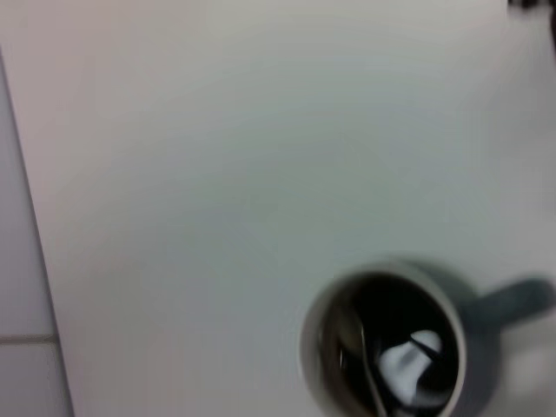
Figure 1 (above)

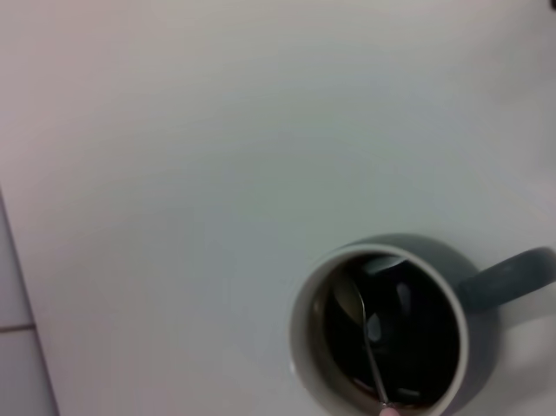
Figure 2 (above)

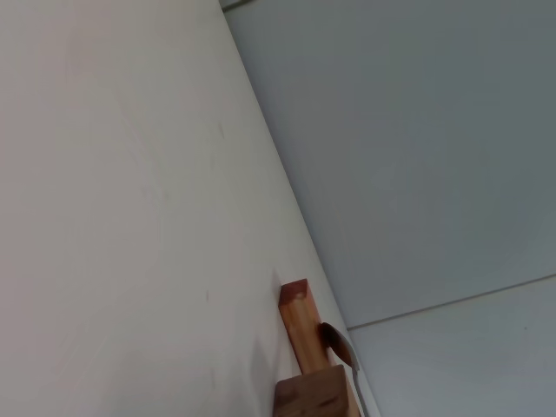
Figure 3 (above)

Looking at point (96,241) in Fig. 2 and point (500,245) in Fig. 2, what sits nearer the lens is point (500,245) in Fig. 2.
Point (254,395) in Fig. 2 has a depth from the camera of 344 millimetres.
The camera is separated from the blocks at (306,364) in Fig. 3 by 276 millimetres.
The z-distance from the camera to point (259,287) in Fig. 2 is 349 millimetres.
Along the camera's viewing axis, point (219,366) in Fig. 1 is 383 millimetres out.
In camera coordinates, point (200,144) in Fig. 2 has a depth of 380 millimetres.
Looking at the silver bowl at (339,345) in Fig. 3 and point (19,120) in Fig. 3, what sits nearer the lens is point (19,120) in Fig. 3.
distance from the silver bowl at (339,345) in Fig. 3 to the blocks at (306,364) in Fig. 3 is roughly 20 millimetres
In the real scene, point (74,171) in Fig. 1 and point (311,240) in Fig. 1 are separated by 253 millimetres, point to point.
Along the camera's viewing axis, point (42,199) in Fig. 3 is 99 millimetres out.
